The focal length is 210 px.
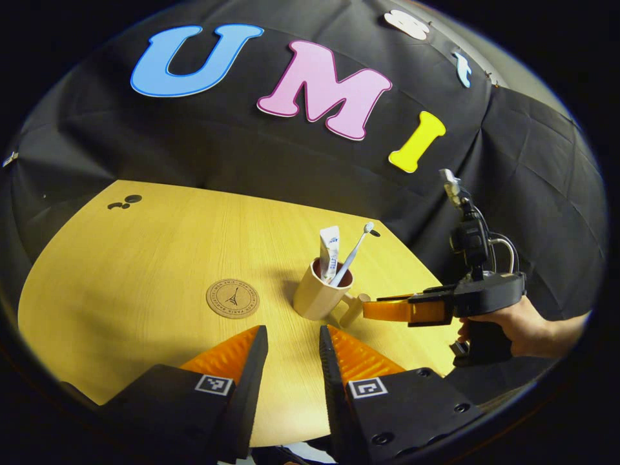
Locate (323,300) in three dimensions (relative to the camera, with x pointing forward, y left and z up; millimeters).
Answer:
(301, -21, -118)

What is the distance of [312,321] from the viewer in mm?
317

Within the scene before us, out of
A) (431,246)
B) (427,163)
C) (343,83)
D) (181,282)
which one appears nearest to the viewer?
(181,282)

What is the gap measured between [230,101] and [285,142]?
0.706 feet

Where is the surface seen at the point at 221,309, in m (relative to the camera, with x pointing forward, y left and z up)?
(0.272, 0.132, -0.133)

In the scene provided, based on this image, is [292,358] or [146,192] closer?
[292,358]

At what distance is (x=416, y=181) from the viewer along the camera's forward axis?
2.554 ft

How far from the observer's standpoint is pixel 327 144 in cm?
59.6

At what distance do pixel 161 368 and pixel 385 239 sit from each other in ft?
2.538

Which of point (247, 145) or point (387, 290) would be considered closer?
point (387, 290)

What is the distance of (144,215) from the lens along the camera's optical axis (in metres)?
0.387

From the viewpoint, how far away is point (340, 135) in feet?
1.904

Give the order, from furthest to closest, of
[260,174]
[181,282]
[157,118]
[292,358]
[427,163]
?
1. [427,163]
2. [260,174]
3. [157,118]
4. [181,282]
5. [292,358]

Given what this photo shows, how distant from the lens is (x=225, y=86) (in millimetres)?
374

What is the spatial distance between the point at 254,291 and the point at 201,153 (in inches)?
18.93

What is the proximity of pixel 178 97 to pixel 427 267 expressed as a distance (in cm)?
132.8

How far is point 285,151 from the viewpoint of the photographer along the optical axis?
58.2 cm

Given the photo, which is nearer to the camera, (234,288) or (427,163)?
(234,288)

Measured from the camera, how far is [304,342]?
0.273 meters

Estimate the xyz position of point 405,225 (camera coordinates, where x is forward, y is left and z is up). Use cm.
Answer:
(94.9, -47.3, 4.4)

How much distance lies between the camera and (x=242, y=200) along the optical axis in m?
0.635

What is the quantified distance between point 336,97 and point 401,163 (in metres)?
0.382

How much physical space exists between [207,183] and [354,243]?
1.723 ft
